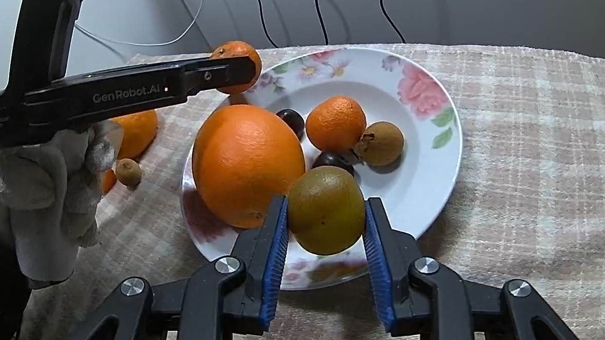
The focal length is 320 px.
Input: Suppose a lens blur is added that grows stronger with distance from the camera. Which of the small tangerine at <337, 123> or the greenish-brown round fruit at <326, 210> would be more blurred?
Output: the small tangerine
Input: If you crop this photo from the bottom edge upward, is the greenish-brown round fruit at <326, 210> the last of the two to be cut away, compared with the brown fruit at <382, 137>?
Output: no
